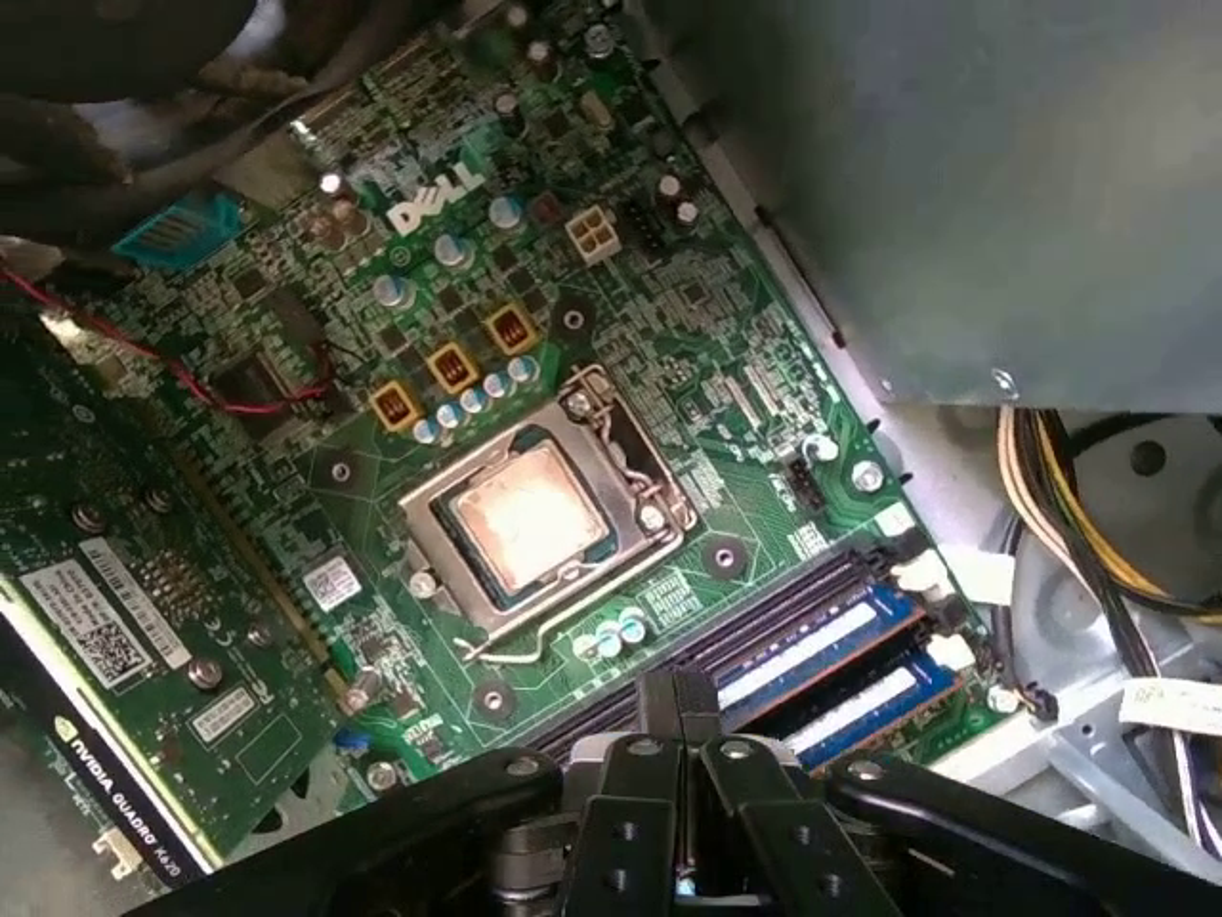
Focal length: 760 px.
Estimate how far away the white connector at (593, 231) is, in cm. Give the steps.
Physical size ≈ 1.2 cm
Opposite edges: (583, 211), (606, 257)
Size in the image = √((606 - 583)² + (257 - 211)²) = 51 px
Depth = focal length · physical size / size in the image = 760 · 1.2 / 51 = 17.9 cm
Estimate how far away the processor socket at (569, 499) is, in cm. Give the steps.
Physical size ≈ 7.0 cm
Opposite edges: (437, 591), (651, 443)
Size in the image = √((651 - 437)² + (591 - 443)²) = 260 px
Depth = focal length · physical size / size in the image = 760 · 7.0 / 260 = 20.5 cm
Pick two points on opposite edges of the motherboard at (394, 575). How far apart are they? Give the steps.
Physical size ≈ 17.3 cm
Opposite edges: (136, 736), (799, 323)
Size in the image = √((799 - 136)² + (736 - 323)²) = 781 px
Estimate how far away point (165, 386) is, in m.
0.20
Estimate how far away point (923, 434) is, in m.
0.21
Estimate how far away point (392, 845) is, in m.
0.09
